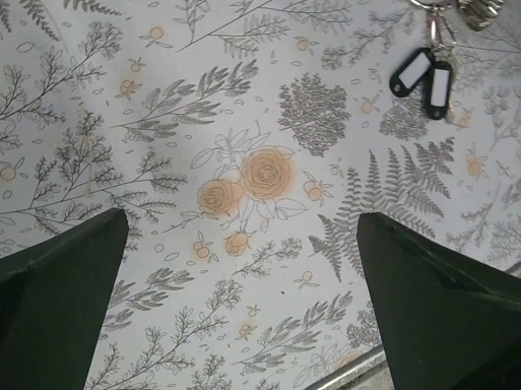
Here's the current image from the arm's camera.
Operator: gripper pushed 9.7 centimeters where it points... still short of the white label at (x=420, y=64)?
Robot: Yes.
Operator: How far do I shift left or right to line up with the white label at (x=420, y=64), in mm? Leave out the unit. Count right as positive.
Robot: 145
